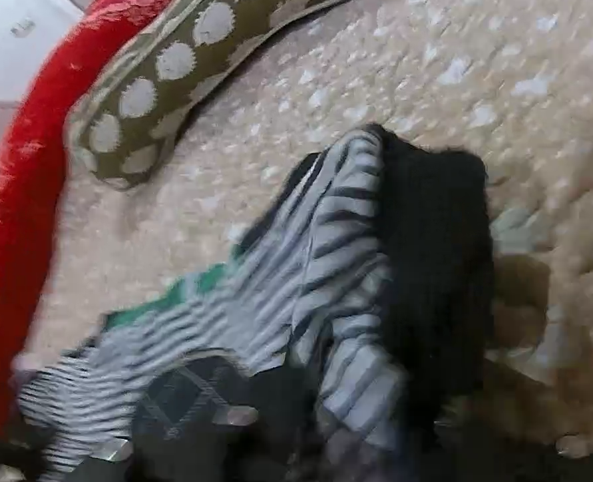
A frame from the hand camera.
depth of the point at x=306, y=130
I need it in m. 0.234 m
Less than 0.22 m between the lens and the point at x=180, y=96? no
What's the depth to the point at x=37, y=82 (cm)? 62.0 cm
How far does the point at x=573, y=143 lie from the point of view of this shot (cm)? 10.5 cm
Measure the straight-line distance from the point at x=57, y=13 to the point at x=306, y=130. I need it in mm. 2462 mm
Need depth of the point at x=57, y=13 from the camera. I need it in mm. 1812 mm
